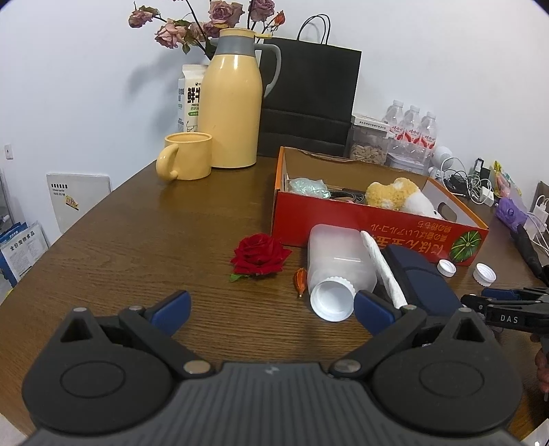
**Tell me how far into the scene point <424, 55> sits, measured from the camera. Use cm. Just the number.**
55.8

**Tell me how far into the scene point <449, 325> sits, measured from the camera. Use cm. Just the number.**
7.2

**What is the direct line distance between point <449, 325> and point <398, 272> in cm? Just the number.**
18.1

